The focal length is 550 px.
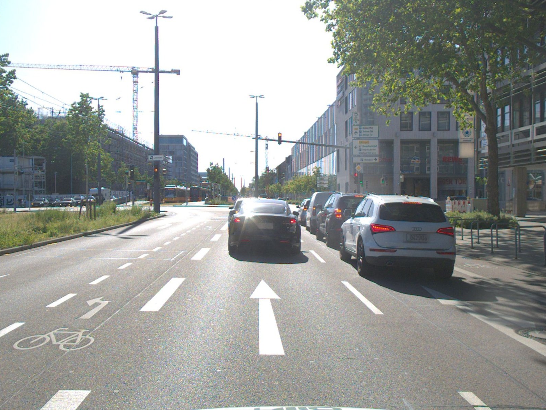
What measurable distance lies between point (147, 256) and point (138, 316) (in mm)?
6912

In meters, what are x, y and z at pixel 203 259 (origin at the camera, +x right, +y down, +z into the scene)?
(-1.67, 1.26, 13.28)

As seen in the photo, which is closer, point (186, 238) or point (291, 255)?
point (291, 255)

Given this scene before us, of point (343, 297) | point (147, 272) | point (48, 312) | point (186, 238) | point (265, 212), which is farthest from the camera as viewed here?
point (186, 238)

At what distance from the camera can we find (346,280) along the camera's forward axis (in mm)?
10336

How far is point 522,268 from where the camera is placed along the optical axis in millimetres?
13354

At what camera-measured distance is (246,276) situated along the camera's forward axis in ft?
34.5

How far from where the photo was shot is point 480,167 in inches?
1506

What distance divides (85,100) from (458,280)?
69.7ft

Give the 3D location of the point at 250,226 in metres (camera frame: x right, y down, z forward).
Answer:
(-0.60, 0.54, 14.49)

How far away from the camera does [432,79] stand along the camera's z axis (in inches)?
1273

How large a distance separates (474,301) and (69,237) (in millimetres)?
13249

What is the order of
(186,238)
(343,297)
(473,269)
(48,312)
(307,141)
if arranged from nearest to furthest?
(48,312)
(343,297)
(473,269)
(186,238)
(307,141)

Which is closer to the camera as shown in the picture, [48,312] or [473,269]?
[48,312]

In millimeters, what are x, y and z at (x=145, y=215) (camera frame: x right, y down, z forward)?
(-7732, 625, 33244)

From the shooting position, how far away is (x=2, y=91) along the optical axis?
15675 mm

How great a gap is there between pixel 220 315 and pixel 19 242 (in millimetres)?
9829

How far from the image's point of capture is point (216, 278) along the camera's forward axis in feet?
33.5

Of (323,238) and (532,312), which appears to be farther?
(323,238)

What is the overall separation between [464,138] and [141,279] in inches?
1305

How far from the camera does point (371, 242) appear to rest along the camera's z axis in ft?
35.9

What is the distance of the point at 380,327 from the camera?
6539mm

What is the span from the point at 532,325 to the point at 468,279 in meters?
4.18
